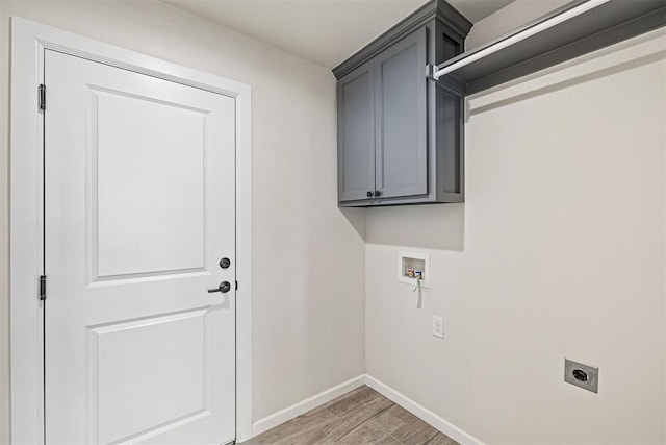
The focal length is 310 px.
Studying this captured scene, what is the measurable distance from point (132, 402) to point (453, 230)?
190 cm

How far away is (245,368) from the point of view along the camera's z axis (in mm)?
1823

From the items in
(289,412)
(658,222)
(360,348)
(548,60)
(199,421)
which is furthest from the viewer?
(360,348)

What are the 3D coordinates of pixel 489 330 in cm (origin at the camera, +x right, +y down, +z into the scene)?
(84, 58, 166)

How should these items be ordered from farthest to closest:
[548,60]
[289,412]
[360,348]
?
1. [360,348]
2. [289,412]
3. [548,60]

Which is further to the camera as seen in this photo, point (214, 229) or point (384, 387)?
point (384, 387)

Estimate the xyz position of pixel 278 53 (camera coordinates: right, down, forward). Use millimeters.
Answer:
(-346, -1068, 1952)

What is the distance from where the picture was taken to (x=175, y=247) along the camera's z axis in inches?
63.2

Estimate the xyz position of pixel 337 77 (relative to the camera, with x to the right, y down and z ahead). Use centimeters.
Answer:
(3, -104, 221)

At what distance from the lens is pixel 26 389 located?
1.26 metres

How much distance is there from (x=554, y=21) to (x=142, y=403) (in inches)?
94.4

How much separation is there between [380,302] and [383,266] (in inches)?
11.0

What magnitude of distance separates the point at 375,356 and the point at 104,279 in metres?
1.84

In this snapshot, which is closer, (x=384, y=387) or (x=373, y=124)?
(x=373, y=124)

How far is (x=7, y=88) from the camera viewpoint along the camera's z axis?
4.01ft

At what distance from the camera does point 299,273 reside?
6.79 ft

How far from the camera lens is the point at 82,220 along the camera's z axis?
1374mm

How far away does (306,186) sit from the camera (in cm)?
209

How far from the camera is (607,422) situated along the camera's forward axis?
4.18 ft

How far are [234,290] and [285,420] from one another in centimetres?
94

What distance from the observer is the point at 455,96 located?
169cm

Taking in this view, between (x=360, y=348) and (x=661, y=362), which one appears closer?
(x=661, y=362)

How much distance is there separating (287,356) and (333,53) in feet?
6.57
